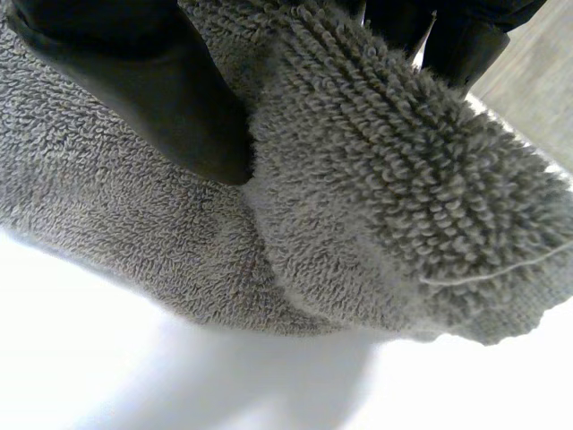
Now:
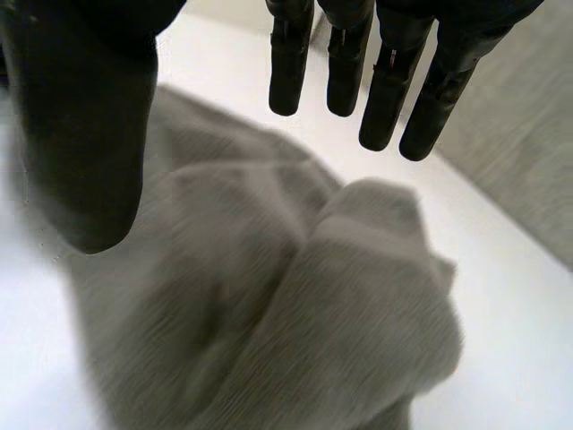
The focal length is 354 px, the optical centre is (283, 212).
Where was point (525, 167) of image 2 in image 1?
[536, 74]
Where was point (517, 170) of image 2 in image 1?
[527, 78]
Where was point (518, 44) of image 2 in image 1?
out of view
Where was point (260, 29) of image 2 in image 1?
out of view
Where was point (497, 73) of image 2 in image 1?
out of view
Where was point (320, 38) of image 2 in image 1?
out of view
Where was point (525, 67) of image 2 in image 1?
out of view
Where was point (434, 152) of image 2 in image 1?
hidden
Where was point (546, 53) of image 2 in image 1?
out of view
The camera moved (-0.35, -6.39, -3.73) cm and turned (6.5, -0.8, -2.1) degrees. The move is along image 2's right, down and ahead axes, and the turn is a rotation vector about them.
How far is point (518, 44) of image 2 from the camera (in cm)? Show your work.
Same point in image 1: out of view, so can't triangulate
Depth ~ 59.2 cm
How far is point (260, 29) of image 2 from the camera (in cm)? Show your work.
Same point in image 1: out of view, so can't triangulate
Depth ~ 85.1 cm
